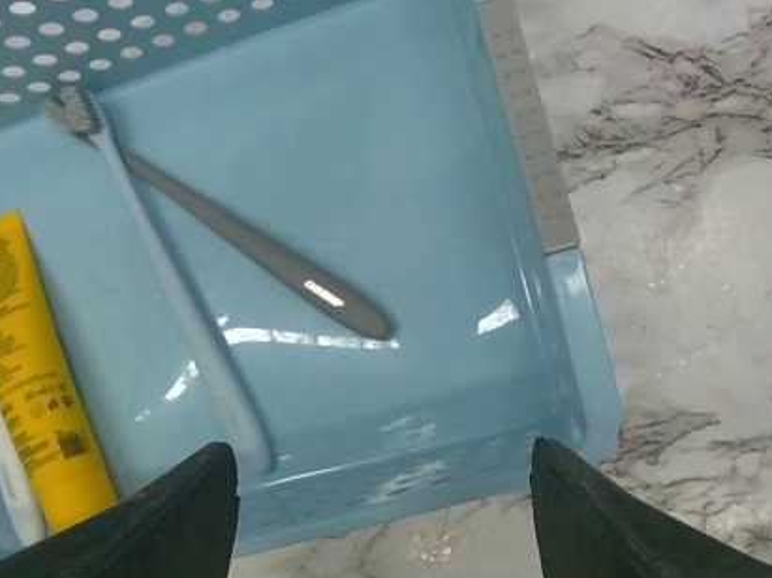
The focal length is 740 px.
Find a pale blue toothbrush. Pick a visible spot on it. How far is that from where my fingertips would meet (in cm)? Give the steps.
Where the fingertips would meet: at (382, 460), depth ≈ 14.9 cm
Pale blue toothbrush: at (183, 310), depth ≈ 31.9 cm
Forward = object depth − fingertip depth = 31.9 − 14.9 = 17.0 cm
Right of the fingertips ≈ -9.3 cm
Down from the fingertips ≈ -4.3 cm
Straight-line distance = √(forward² + right² + down²) = √(17.0² + (-9.3)² + (-4.3)²) = 19.8 cm
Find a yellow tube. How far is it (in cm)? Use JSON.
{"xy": [21, 368], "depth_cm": 31.3}
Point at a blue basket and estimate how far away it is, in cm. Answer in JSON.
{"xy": [547, 190], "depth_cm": 21.7}
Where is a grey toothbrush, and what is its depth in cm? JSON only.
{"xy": [247, 246], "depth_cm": 30.9}
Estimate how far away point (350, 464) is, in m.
0.311
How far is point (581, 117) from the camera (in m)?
0.297
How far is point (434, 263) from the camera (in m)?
0.304
